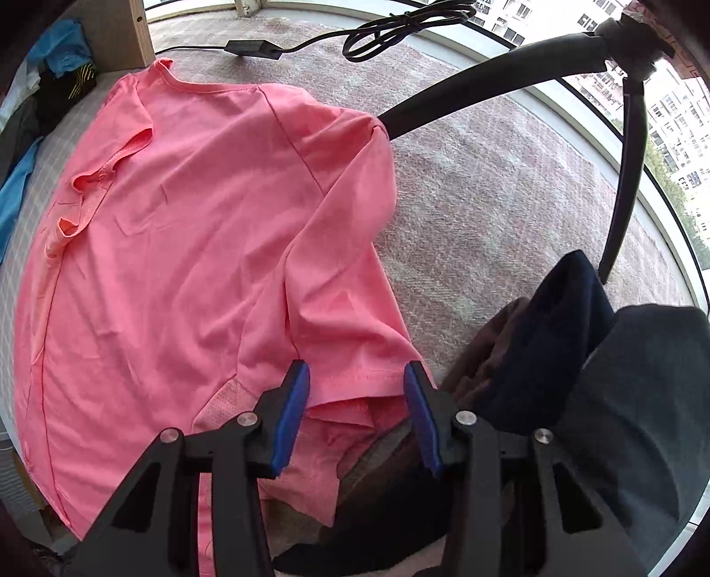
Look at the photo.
How far away from the viewer does pixel x=384, y=242 sit? A rough figure will do. about 167 mm
Give the 3D distance separating pixel x=245, y=318 and pixel x=301, y=302. A rough figure will do. about 37 mm
which is deeper pixel x=538, y=231 or pixel x=276, y=272 pixel x=538, y=231
Which is closest to the camera between pixel x=511, y=170 and pixel x=245, y=318? pixel x=245, y=318
Range to pixel x=301, y=302? A rough figure will do. about 132 mm
What distance separates pixel x=381, y=174 from the camera? A rough figure will do. about 143 mm
How much is the distance from pixel x=538, y=231 to pixel x=384, y=242? A rough figure will do. about 128 mm
Based on this photo, what's the distance between pixel x=511, y=170 and pixel x=381, y=174? A rough figure will do. about 125 mm
